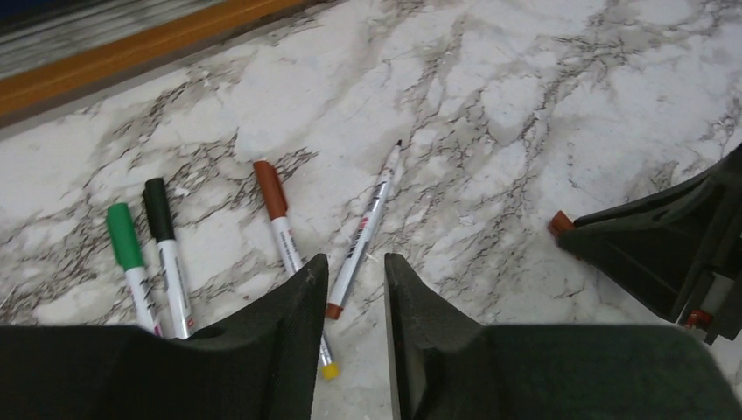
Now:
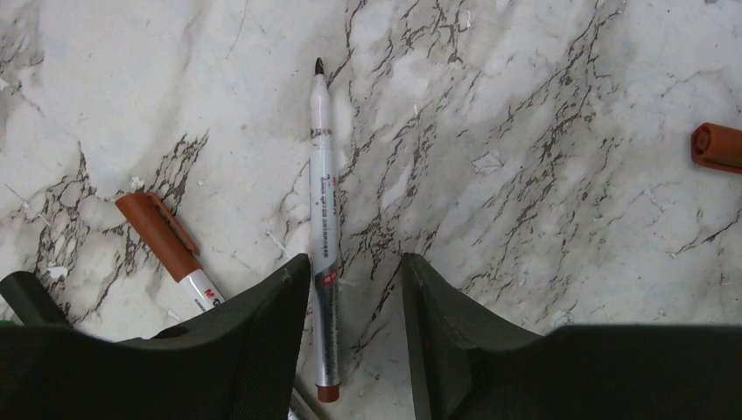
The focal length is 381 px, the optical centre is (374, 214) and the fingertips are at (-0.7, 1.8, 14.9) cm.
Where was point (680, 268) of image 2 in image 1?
[555, 307]
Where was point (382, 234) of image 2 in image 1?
[402, 238]
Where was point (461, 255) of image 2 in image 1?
[443, 264]
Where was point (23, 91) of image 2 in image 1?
[217, 91]
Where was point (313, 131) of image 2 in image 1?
[380, 172]
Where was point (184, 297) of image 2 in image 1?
[264, 235]
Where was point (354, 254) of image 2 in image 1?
[382, 244]
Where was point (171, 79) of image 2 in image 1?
[309, 119]
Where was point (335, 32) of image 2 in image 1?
[405, 133]
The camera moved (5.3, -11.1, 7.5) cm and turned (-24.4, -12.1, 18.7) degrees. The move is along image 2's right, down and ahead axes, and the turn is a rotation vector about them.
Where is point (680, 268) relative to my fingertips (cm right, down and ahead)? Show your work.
Match in image 1: (555, 307)
Lens distortion: small
Without the rotation = (555, 307) rotated by (24.4, 12.1, -18.7) degrees = (668, 57)
Parallax in y = 57 - 268 = -211 px
Pixels from centre = 57 - 214 = -157 px
Depth = (focal length × move down - pixels from centre × move ahead) / parallax = (381 × (-11.1) - (-157) × 7.5) / (-211) = (-4229.1 - (-1177.5)) / (-211) = -3051.6 / (-211) = 14.5 cm
Right of the camera ≈ 11.8 cm
Down from the camera ≈ 2.1 cm
Offset = (right, down, depth) - fingertips = (11.8, 2.1, 14.5) - (-0.7, 1.8, 14.9) = (12.5, 0.3, -0.4) cm
If I closed now, would that point be between the fingertips? no
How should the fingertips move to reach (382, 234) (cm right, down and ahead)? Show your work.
Match in image 1: (402, 238)
Lens distortion: small
Without the rotation = (402, 238) rotated by (24.4, 12.1, -18.7) degrees = (469, 43)
Parallax in y = 43 - 234 = -191 px
Pixels from centre = 43 - 214 = -171 px
Depth = (focal length × move down - pixels from centre × move ahead) / parallax = (381 × (-11.1) - (-171) × 7.5) / (-191) = (-4229.1 - (-1282.5)) / (-191) = -2946.6 / (-191) = 15.4 cm
Right of the camera = (x - centre x) × depth / focal length = (382 - 374) × 15.4 / 381 = 0.3 cm
Down from the camera = (y - centre y) × depth / focal length = (234 - 214) × 15.4 / 381 = 0.8 cm
Offset = (right, down, depth) - fingertips = (0.3, 0.8, 15.4) - (-0.7, 1.8, 14.9) = (1.0, -1.0, 0.5) cm
If I closed now, would that point be between the fingertips? maybe
